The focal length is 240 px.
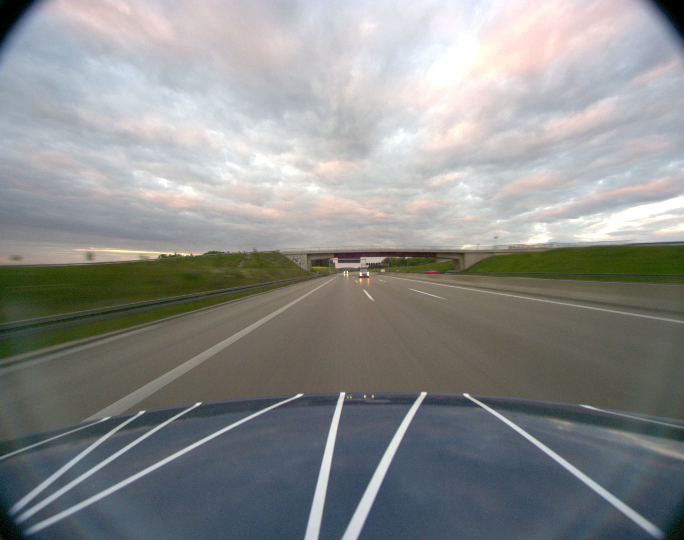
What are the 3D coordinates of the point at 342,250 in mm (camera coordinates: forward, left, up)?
(63524, 196, 5903)

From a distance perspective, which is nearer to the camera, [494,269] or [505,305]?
[505,305]

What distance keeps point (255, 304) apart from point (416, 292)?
34.3ft

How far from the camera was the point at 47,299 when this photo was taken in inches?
295

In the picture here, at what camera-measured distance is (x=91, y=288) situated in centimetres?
907

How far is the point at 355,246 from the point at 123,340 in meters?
62.3

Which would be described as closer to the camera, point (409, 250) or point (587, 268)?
point (587, 268)

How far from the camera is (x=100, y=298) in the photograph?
8998 millimetres

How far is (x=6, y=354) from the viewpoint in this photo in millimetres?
4684

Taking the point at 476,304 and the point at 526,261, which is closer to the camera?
the point at 476,304

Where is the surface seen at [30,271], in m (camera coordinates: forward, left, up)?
(8.11, 10.56, 0.03)

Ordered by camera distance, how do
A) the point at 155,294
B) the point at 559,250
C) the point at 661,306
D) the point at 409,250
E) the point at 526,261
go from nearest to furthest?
1. the point at 661,306
2. the point at 155,294
3. the point at 559,250
4. the point at 526,261
5. the point at 409,250

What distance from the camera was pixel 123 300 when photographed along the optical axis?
9736 mm

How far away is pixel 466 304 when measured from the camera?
1063 cm

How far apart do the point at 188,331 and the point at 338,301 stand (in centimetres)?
701

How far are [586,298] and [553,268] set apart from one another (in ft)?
123

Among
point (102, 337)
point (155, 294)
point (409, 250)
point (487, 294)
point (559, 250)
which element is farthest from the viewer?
point (409, 250)

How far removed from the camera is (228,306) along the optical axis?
11.9 meters

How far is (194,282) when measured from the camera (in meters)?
15.0

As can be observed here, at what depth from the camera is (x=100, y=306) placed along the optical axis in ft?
28.6

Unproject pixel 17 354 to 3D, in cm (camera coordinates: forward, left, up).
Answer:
(495, 673, -169)

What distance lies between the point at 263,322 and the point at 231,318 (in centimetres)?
170

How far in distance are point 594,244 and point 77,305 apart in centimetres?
6323
